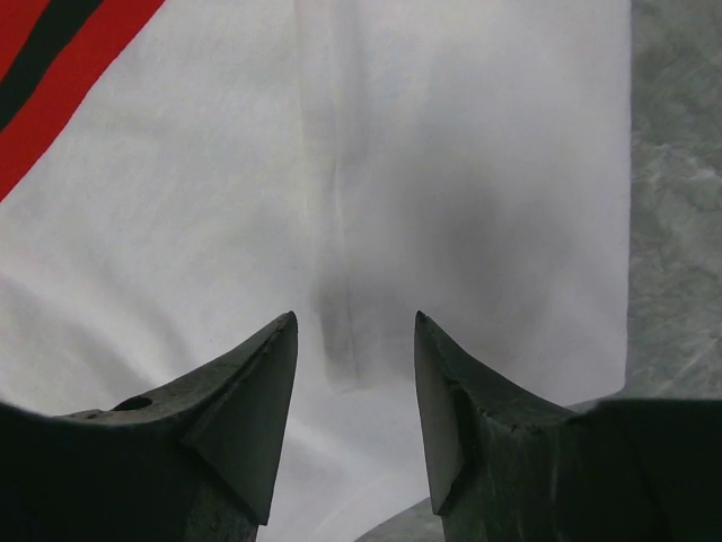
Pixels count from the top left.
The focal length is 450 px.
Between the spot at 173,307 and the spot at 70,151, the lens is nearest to the spot at 70,151.
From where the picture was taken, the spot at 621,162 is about 14.4 centimetres away.
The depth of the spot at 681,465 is 3.1 centimetres.
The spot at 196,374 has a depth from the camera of 9.2 centimetres.
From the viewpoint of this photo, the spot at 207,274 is 16.0 centimetres away.
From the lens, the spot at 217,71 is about 12.5 centimetres away.
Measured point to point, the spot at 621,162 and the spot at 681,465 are 13.8 centimetres apart.
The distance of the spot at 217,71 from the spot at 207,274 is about 7.0 centimetres.
